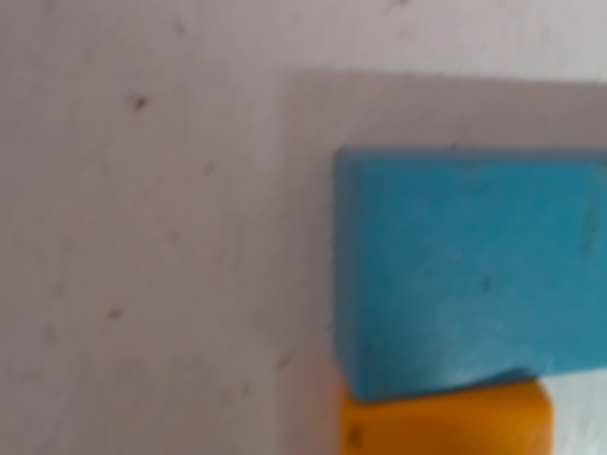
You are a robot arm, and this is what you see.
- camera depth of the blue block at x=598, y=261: 7.7 centimeters.
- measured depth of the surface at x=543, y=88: 8.6 centimeters.
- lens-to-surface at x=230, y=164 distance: 8.5 centimeters.
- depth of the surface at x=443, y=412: 7.8 centimeters.
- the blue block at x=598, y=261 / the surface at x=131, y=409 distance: 6.5 centimeters.
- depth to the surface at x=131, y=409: 8.9 centimeters.
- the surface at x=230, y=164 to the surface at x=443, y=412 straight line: 4.1 centimeters.
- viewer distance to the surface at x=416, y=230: 7.5 centimeters.
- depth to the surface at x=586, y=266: 7.7 centimeters.
